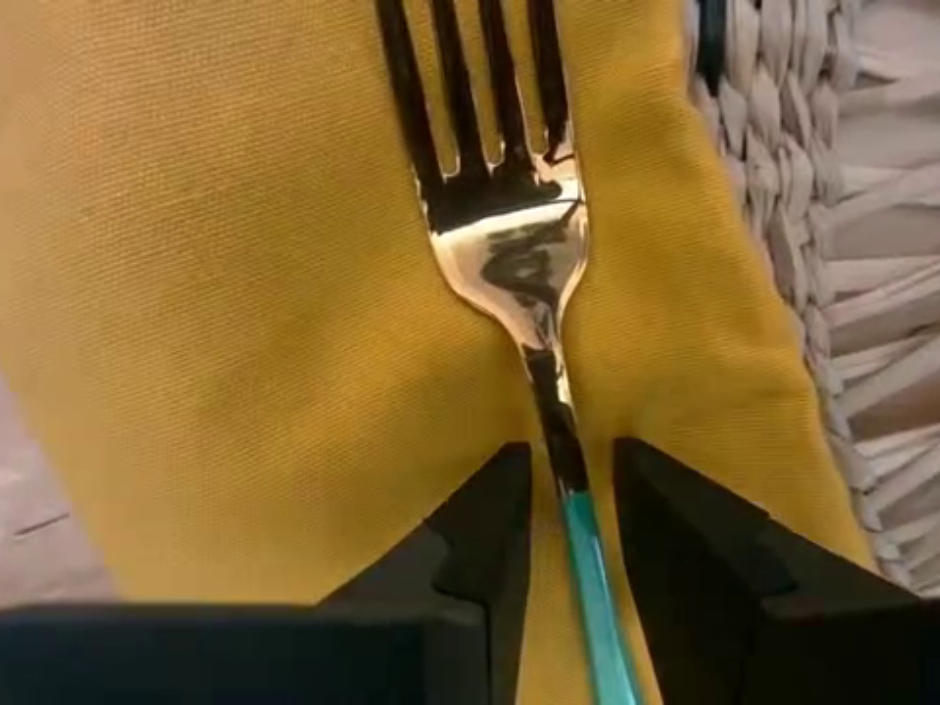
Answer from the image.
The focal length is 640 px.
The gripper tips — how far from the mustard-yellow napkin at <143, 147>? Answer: 0.085 m
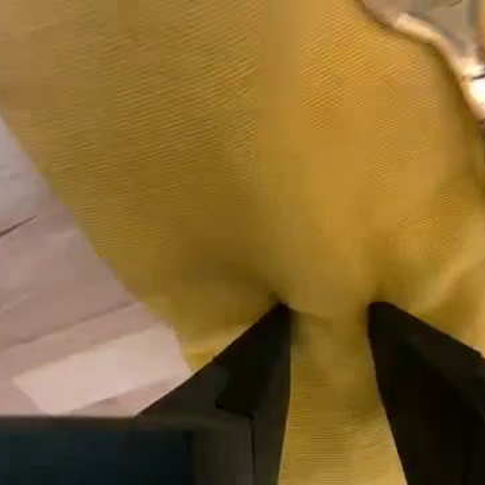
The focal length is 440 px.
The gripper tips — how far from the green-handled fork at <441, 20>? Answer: 0.070 m
